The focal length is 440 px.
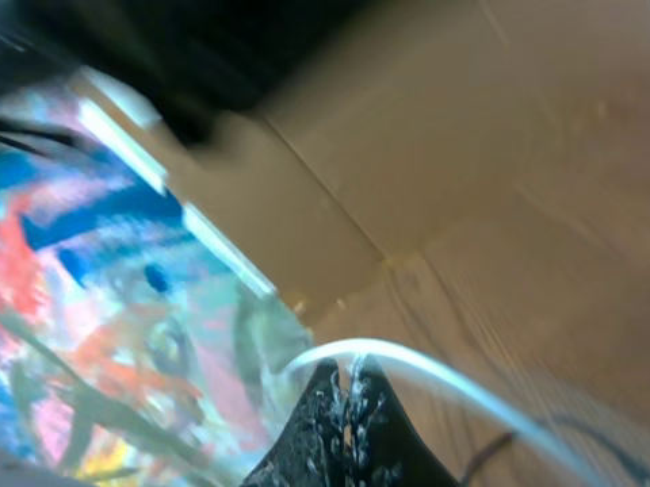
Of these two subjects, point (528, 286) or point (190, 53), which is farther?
point (528, 286)

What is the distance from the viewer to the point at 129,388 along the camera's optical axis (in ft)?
3.075

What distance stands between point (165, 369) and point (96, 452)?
0.280 m

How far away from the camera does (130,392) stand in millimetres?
940

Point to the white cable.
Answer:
[447, 379]

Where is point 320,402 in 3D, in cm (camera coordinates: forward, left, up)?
(7.5, 0.1, -2.7)

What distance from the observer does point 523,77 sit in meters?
0.724

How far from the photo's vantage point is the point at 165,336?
0.897 metres

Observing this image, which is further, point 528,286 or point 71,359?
point 71,359

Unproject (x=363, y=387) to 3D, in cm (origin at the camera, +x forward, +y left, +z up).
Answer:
(8.0, -0.7, -2.6)

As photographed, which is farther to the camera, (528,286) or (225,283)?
(225,283)

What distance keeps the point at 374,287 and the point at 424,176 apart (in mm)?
223

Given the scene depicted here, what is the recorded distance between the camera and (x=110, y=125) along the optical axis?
739 millimetres

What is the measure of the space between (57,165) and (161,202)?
18.4 centimetres

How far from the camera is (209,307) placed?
0.876 meters

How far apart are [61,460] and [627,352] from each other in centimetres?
112.6

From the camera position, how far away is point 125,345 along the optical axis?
0.900 meters

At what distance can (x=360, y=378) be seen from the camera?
84 millimetres
